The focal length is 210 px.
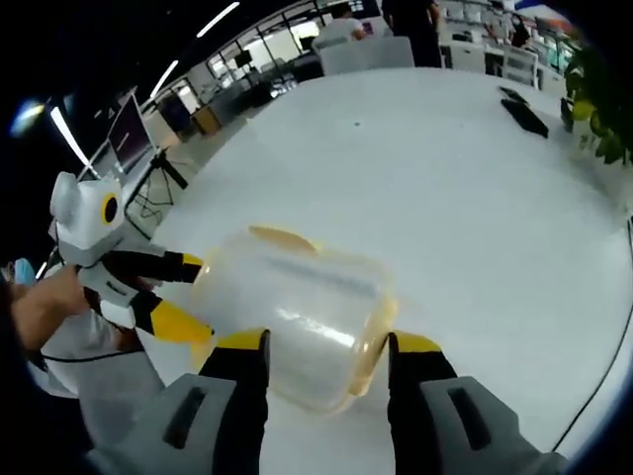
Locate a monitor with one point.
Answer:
[134, 124]

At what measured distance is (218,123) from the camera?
12.249 ft

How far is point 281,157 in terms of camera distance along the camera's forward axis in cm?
39.0

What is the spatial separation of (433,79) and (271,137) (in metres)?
0.537

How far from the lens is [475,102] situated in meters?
0.319

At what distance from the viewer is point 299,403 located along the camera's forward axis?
0.150 m

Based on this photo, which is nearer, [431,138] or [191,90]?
[431,138]

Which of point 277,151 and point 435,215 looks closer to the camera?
point 435,215

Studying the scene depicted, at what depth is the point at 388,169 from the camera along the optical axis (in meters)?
0.274

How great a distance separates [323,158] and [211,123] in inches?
196.34

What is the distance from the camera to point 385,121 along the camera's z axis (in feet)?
1.159

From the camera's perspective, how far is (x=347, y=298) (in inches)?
7.09

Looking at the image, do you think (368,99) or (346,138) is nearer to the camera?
(346,138)

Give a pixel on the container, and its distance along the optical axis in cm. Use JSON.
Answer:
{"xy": [292, 313], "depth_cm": 18.2}

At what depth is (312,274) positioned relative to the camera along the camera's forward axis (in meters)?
0.202

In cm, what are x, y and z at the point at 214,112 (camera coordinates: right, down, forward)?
(-246.0, -283.4, 351.7)

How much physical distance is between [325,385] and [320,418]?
1.60 inches

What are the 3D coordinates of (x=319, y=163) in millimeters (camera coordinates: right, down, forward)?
(-9, -128, 333)

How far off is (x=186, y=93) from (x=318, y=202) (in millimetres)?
5929
